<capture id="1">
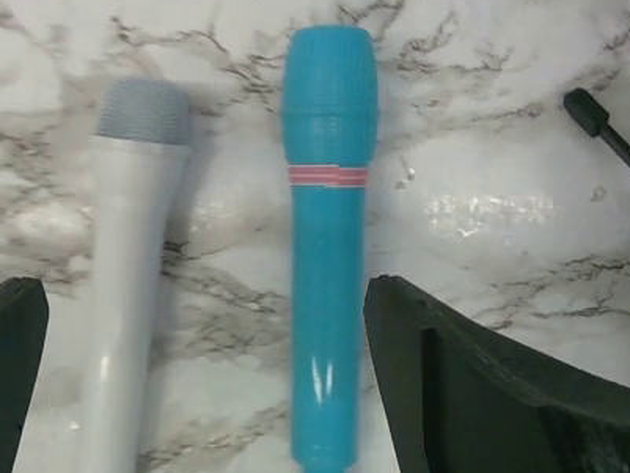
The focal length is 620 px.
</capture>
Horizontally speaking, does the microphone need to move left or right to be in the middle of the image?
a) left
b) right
b
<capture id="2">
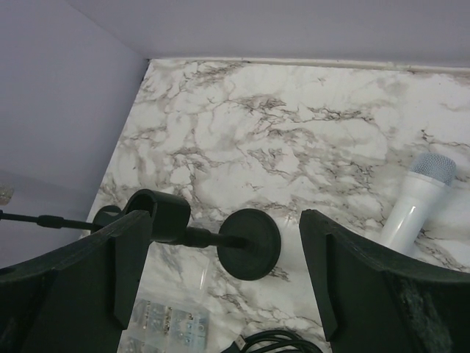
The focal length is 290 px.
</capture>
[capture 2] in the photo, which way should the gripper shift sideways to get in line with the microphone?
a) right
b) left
a
